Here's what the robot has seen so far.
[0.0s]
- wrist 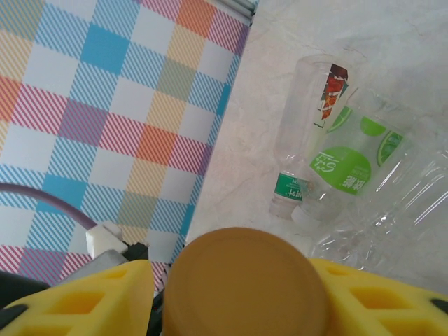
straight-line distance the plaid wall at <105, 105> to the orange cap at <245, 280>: 0.650 metres
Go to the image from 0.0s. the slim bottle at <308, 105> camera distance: 0.324 metres
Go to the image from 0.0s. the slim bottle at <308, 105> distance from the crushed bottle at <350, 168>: 0.099 metres
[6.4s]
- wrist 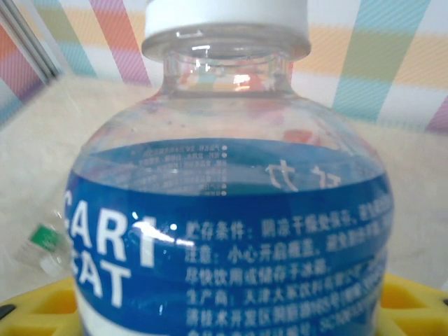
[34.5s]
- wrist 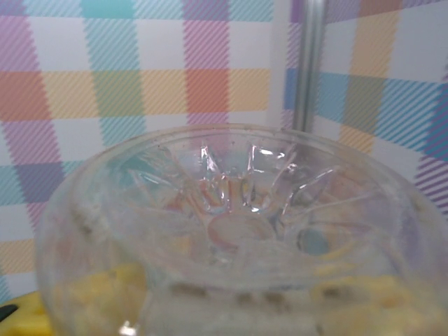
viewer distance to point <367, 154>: 0.446 metres
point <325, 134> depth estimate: 0.560 metres
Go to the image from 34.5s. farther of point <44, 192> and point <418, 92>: point <44, 192>
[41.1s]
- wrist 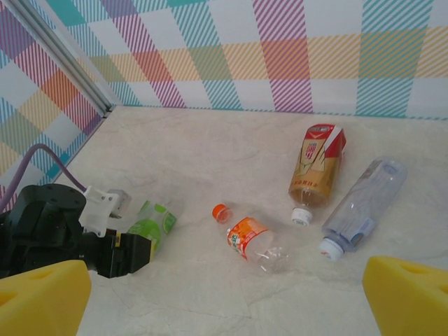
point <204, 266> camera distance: 0.465 metres
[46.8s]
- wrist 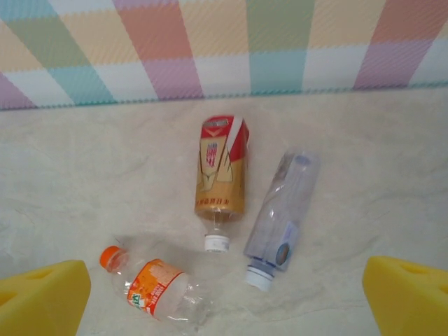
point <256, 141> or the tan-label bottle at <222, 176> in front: the tan-label bottle at <222, 176>
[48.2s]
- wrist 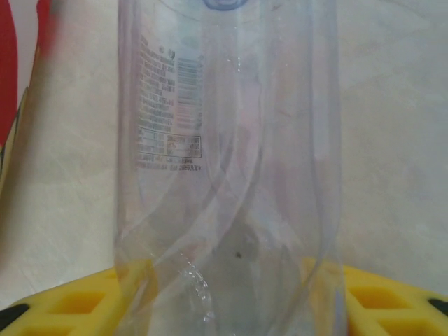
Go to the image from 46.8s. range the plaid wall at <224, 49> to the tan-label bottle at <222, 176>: 0.205 metres
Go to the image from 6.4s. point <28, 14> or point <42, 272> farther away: point <28, 14>
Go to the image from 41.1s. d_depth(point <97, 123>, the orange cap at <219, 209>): 0.453 metres
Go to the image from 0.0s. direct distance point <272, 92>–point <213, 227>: 0.293 metres
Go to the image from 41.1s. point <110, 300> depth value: 0.481 metres
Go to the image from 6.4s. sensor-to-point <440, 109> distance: 0.481 metres
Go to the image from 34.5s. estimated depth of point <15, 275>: 0.628 metres
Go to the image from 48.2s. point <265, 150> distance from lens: 0.098 metres
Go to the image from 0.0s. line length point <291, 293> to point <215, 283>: 0.019 metres
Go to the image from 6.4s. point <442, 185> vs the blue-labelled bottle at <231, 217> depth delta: 0.386 metres
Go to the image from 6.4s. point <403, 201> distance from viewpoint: 0.425 metres
